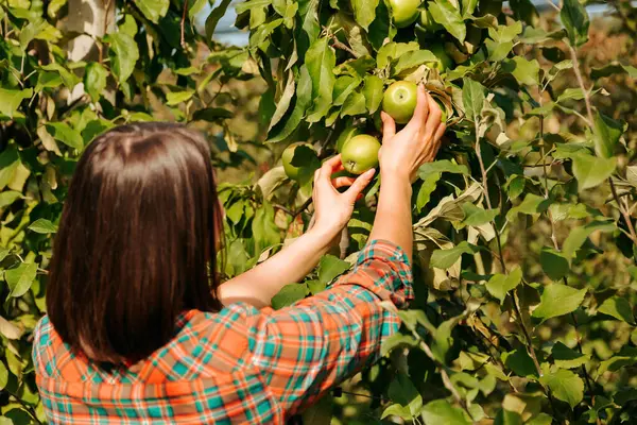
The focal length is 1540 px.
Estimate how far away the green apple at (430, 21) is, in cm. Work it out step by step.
Opposite edges: (420, 10), (439, 30)
Real span: about 4.5 cm
Span in pixels = sqrt((439 - 420)^2 + (30 - 10)^2) = 28 px
Distance = focal length * real span / span in pixels = 1540 * 4.5 / 28 = 247.5 cm
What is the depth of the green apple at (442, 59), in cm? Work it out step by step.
Opposite edges: (434, 43), (447, 69)
Real span: about 5.0 cm
Span in pixels = sqrt((447 - 434)^2 + (69 - 43)^2) = 29 px
Distance = focal length * real span / span in pixels = 1540 * 5.0 / 29 = 265.5 cm
